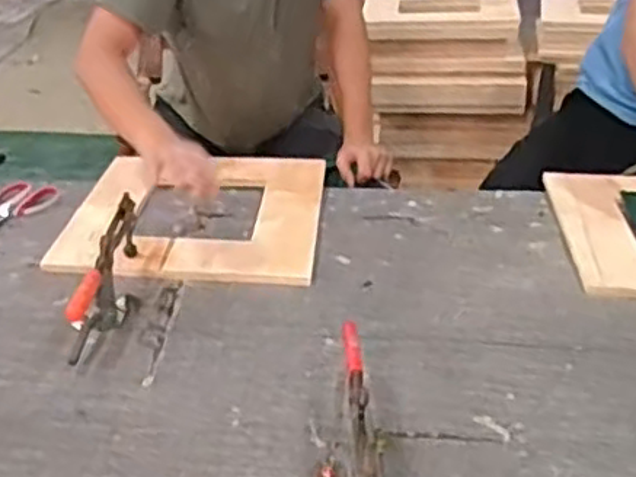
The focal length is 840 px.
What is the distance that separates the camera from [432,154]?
229.0cm

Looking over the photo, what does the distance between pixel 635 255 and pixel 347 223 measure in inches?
17.43

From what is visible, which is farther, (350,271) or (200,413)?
(350,271)

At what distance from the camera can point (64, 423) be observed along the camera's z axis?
922 millimetres

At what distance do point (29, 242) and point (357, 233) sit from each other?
52.1 cm

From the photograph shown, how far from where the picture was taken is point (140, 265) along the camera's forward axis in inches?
48.03

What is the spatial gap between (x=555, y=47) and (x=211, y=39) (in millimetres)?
1041

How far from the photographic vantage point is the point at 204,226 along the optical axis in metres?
1.361

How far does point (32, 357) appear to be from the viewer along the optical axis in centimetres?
103.9

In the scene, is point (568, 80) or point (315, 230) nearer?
point (315, 230)

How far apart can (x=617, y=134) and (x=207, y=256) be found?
870 mm

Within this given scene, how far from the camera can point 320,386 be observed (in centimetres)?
98.5

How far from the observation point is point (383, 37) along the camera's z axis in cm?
225.8

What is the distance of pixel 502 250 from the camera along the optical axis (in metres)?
1.308

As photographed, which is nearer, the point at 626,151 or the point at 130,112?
the point at 130,112

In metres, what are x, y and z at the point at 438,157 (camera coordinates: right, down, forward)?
(0.327, -0.220, 2.289)

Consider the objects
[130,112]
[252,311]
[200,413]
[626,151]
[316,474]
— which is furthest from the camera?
[626,151]

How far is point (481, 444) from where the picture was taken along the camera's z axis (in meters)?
0.900

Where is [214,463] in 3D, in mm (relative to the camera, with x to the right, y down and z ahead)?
(-108, 233, 874)

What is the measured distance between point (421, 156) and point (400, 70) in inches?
9.48

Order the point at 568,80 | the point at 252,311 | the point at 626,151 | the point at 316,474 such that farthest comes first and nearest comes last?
the point at 568,80 > the point at 626,151 > the point at 252,311 > the point at 316,474

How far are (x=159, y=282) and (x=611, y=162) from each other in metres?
0.899

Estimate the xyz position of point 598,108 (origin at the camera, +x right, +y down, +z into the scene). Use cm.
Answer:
(56.9, -26.5, 172.1)
